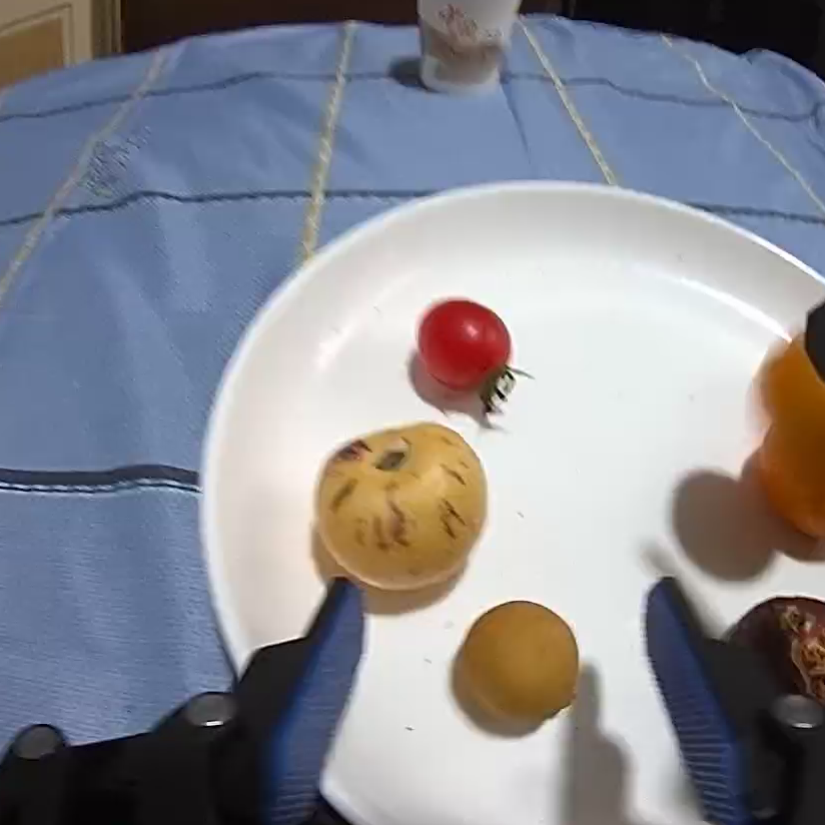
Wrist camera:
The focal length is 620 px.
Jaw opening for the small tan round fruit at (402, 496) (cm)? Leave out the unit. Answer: 3.9
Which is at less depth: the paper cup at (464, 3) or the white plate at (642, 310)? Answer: white plate
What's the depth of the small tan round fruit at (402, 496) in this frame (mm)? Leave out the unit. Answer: 132
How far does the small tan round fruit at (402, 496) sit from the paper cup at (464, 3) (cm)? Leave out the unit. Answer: 32.9
